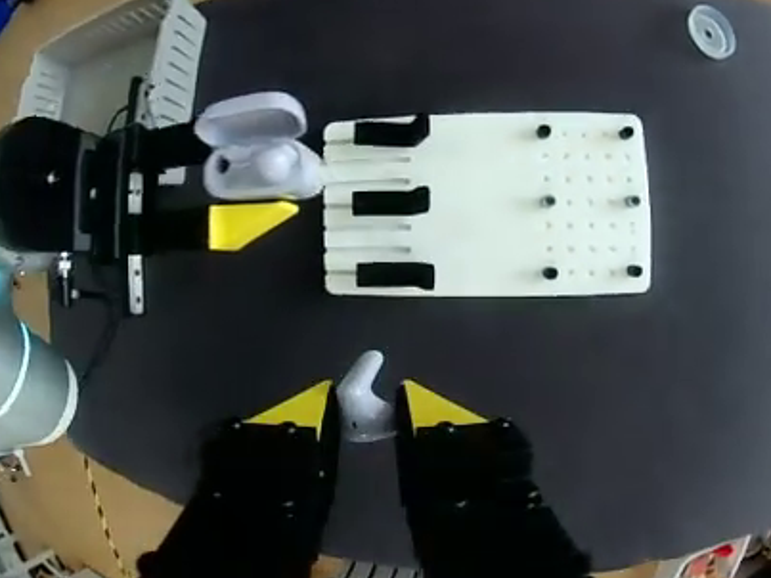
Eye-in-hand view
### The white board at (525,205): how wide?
0.158 m

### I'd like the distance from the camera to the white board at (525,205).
0.327 m

